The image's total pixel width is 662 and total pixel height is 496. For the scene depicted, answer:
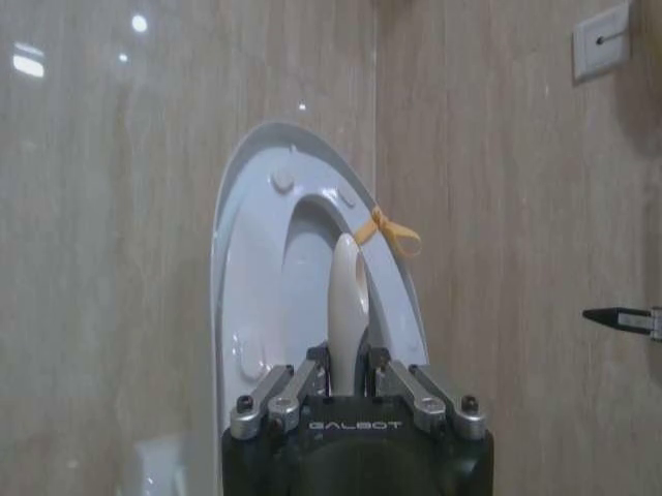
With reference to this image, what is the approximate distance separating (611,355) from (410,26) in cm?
87.0

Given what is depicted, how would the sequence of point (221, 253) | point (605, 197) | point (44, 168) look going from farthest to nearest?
point (605, 197)
point (44, 168)
point (221, 253)

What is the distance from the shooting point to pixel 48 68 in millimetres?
541

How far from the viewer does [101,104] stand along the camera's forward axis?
0.587 metres

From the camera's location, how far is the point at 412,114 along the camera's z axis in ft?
3.435

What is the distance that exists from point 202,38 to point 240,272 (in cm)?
52.7

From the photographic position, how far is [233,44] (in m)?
0.781

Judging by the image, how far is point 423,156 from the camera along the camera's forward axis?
1.003 metres

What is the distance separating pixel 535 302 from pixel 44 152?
3.144ft

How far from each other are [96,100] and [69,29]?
93 millimetres

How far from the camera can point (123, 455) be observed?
21.90 inches

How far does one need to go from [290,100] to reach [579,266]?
28.69 inches

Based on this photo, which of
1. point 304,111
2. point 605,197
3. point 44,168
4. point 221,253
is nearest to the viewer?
point 221,253

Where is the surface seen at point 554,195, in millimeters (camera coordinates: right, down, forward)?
(491, -102, 738)

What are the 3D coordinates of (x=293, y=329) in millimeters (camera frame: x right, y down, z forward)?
(-59, 79, 491)

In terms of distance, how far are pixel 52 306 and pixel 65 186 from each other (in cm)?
14.5

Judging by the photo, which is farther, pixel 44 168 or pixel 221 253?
pixel 44 168

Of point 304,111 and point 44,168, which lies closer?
point 44,168

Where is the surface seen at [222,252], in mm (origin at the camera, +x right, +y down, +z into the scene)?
(-131, -4, 397)

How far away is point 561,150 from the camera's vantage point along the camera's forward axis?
73.4 centimetres

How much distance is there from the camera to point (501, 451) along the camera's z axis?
0.787 meters

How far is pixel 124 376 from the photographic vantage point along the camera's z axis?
1.858 ft

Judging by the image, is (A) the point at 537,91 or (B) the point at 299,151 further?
(A) the point at 537,91
